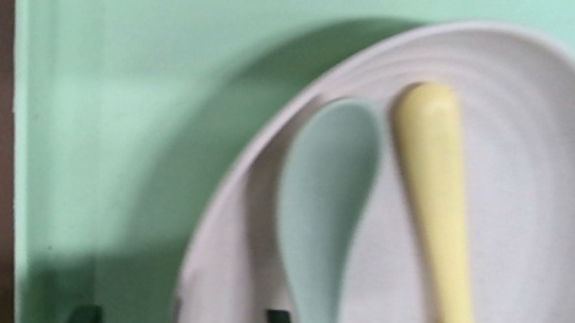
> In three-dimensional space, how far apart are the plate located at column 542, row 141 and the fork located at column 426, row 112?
66 mm
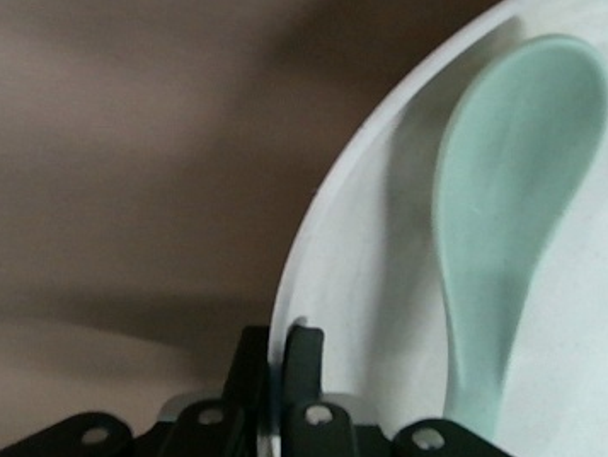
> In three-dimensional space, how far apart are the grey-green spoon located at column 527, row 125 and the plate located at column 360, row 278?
51 mm
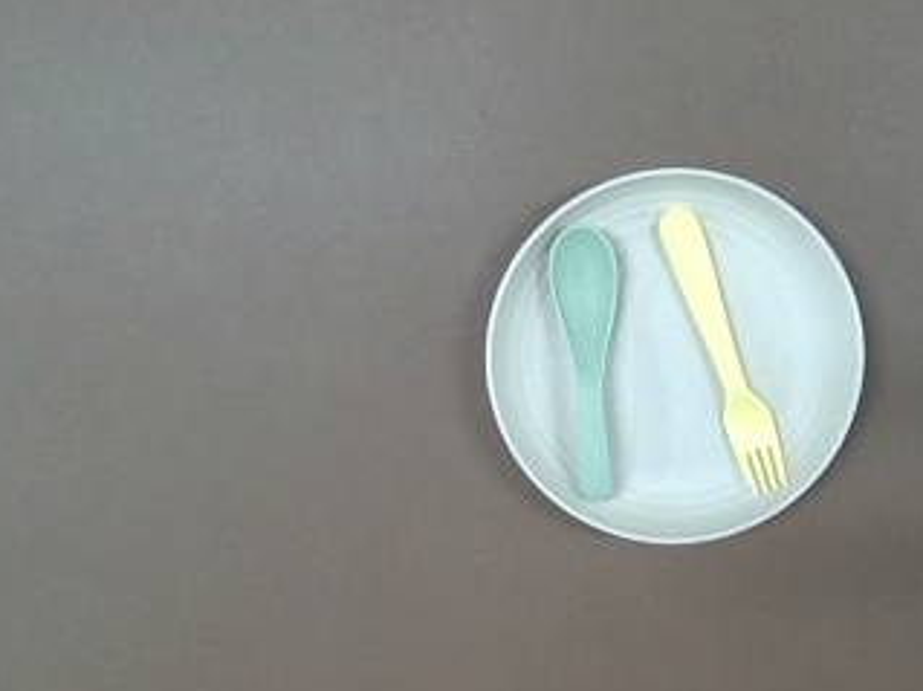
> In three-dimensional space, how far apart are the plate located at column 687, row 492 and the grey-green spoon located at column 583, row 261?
141 mm
